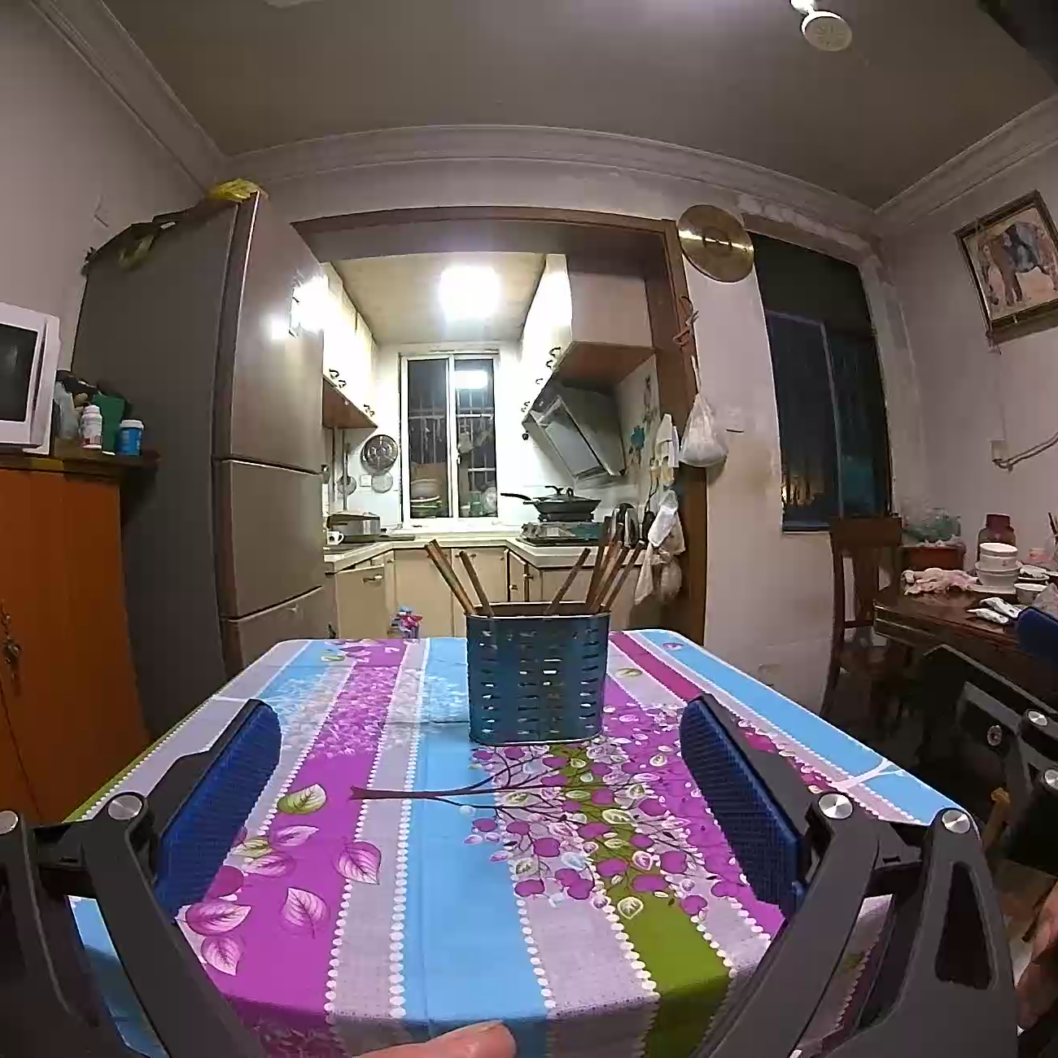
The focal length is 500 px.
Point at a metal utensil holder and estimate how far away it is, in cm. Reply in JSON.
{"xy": [535, 670], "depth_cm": 49.4}
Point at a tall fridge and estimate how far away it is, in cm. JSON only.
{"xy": [183, 328], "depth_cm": 96.3}
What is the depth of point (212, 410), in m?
0.968
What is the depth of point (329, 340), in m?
2.315
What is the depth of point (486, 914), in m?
0.257
